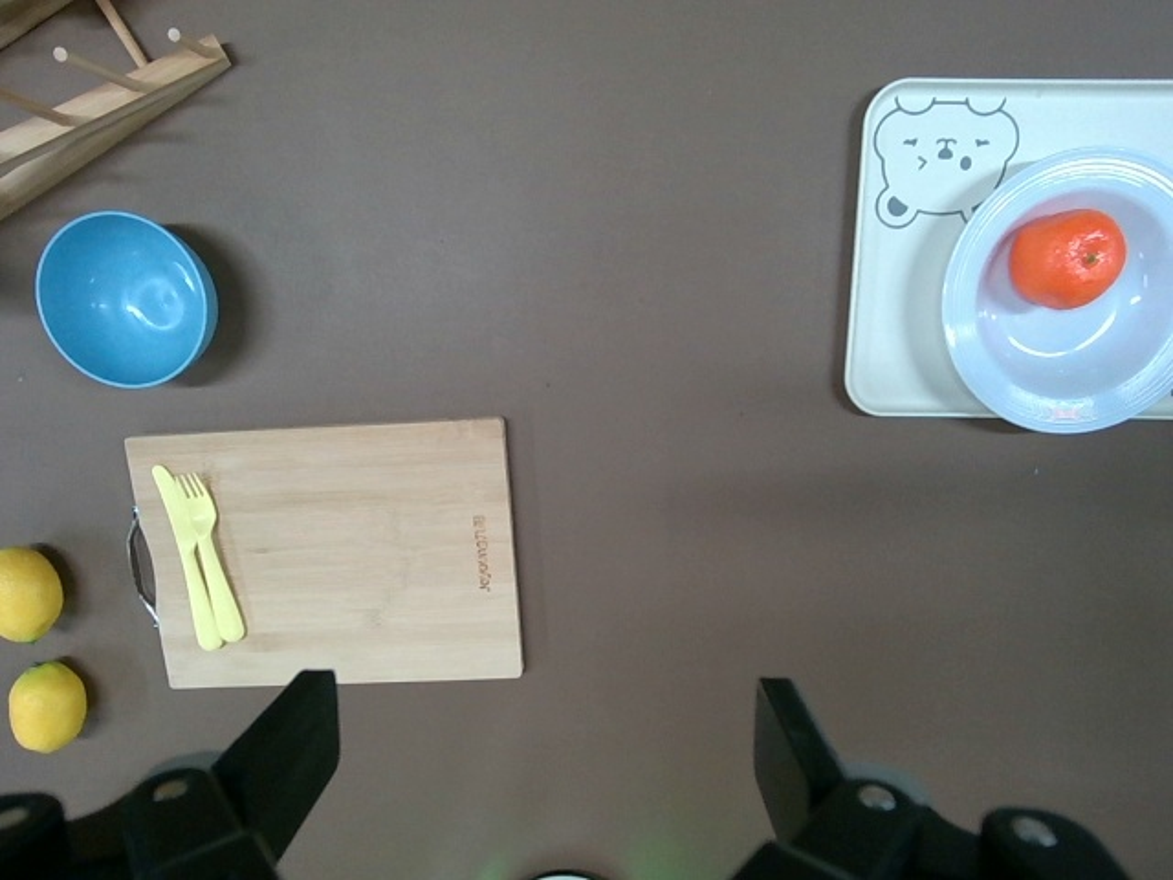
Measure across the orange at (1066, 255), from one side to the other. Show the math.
Real size ≈ 7.0 cm
Edges: (1057, 215), (1079, 304)
Apparent size = √((1079 - 1057)² + (304 - 215)²) = 92 px
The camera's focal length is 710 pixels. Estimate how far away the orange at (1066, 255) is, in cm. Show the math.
Distance from the camera = focal length · real size / apparent size = 710 · 7.0 / 92 = 54.0 cm
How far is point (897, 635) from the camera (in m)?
0.646
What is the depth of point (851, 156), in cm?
56.9
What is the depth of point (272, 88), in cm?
56.5
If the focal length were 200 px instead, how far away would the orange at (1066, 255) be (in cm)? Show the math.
Distance from the camera = focal length · real size / apparent size = 200 · 7.0 / 92 = 15.2 cm
